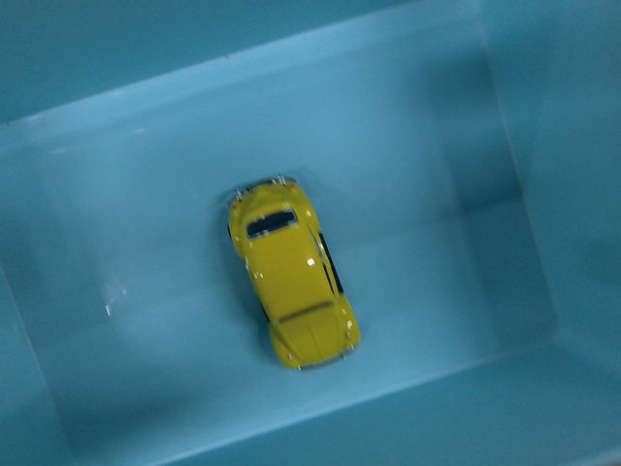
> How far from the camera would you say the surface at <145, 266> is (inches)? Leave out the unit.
10.7
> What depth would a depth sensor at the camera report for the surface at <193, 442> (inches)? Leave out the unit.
11.0
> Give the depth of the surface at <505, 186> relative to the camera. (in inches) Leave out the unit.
10.8
